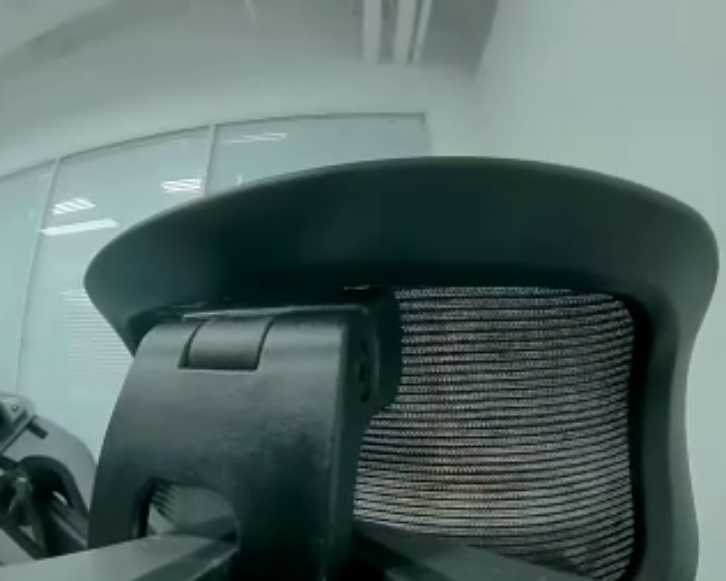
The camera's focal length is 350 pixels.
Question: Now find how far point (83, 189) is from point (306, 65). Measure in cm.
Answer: around 141 centimeters

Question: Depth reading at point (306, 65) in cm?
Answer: around 173 centimeters

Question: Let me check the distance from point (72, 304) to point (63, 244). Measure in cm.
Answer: around 37 centimeters

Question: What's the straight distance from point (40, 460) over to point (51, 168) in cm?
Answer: around 238 centimeters

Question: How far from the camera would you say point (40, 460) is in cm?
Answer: around 15 centimeters

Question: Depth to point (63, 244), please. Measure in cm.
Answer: around 148 centimeters

